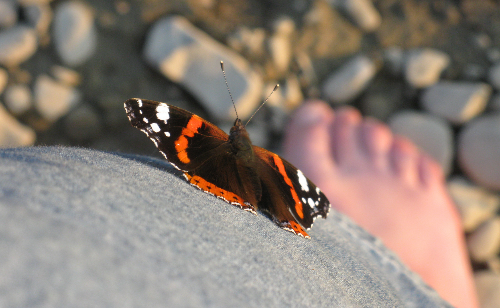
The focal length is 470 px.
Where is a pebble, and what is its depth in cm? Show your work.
Position in the image: (203, 68)
Edges: (150, 29), (256, 107)
Apparent span = √((256 - 150)² + (107 - 29)²) = 132 px
Physical span ≈ 8.0 cm
Depth = focal length × physical span / apparent span = 470 × 8.0 / 132 = 28.5 cm
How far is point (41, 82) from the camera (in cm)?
27.7
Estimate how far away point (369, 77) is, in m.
0.311
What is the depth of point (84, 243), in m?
0.115
